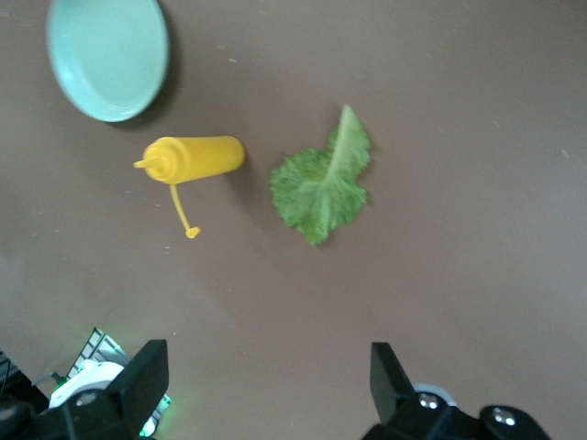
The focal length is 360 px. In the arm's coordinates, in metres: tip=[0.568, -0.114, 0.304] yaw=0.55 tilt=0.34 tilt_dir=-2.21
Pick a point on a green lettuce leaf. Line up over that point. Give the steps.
Green lettuce leaf: pixel (318, 197)
Going straight down, the gripper lands at: (359, 213)
Gap right in the picture ≈ -0.049 m
Gap up in the picture ≈ 0.022 m
Picture right, in the arm's axes = (cos(yaw), sin(yaw)) = (cos(0.55), sin(0.55)) = (0.853, 0.523)
Picture up, in the arm's axes = (-sin(yaw), cos(yaw)) = (-0.523, 0.853)
Move = gap right × picture right + gap up × picture up = -0.049 × (0.853, 0.523) + 0.022 × (-0.523, 0.853) = (-0.053, -0.007) m
New position = tip + move = (0.568, -0.114) + (-0.053, -0.007) = (0.515, -0.121) m
Distance to move = √((-0.053)² + (-0.007)²) = 0.053 m
Already lined up (within 0.02 m)? 0.053 ≥ 0.02, so no
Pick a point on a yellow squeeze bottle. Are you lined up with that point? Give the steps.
Yellow squeeze bottle: pixel (174, 160)
Going straight down, the gripper lands at: (359, 213)
Gap right in the picture ≈ -0.164 m
Gap up in the picture ≈ 0.075 m
Picture right, in the arm's axes = (cos(yaw), sin(yaw)) = (cos(0.55), sin(0.55)) = (0.853, 0.523)
Picture up, in the arm's axes = (-sin(yaw), cos(yaw)) = (-0.523, 0.853)
Move = gap right × picture right + gap up × picture up = -0.164 × (0.853, 0.523) + 0.075 × (-0.523, 0.853) = (-0.179, -0.022) m
New position = tip + move = (0.568, -0.114) + (-0.179, -0.022) = (0.389, -0.136) m
Distance to move = √((-0.179)² + (-0.022)²) = 0.180 m
Lined up (within 0.02 m)? 0.180 ≥ 0.02, so no
